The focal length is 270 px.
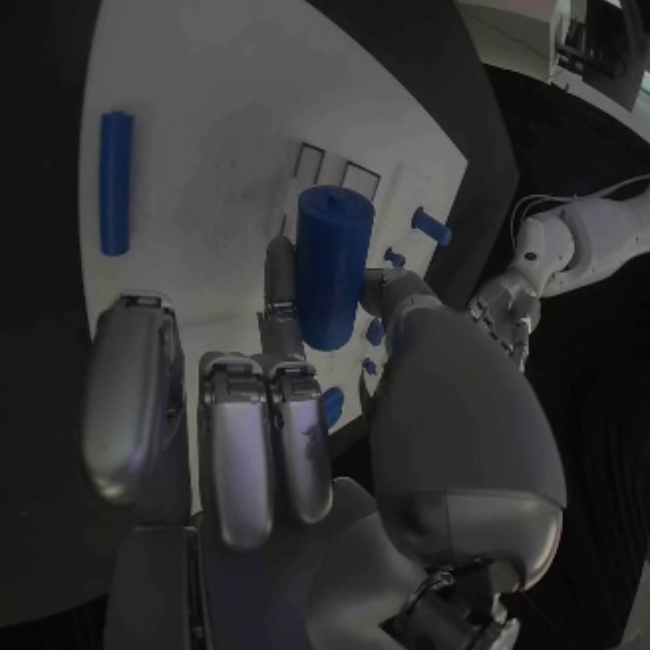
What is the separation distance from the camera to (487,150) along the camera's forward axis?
33.6 cm

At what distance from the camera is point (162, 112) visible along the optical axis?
3.80 inches

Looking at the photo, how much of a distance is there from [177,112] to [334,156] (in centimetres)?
9.7

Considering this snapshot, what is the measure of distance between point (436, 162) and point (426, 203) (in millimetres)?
40

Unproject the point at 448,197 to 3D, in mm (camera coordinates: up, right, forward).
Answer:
(132, 158, 309)

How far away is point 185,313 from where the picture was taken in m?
0.156

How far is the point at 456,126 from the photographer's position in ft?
0.836

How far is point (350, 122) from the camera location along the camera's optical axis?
16.8cm

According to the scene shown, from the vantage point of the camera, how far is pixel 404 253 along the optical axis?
291 millimetres

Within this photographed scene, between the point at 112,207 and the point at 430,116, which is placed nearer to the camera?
the point at 112,207

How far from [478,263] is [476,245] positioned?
78mm

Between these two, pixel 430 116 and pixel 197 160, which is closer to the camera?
pixel 197 160

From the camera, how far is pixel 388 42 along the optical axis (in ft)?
0.502

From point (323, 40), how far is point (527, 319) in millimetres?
344

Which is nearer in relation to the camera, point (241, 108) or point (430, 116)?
point (241, 108)

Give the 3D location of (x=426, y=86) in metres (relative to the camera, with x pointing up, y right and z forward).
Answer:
(0.175, 0.091, 0.197)

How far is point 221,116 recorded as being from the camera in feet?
0.381

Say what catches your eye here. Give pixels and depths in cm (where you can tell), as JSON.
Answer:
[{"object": "short blue cylinder", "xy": [332, 267]}, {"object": "long blue peg", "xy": [116, 181], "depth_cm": 8.6}]
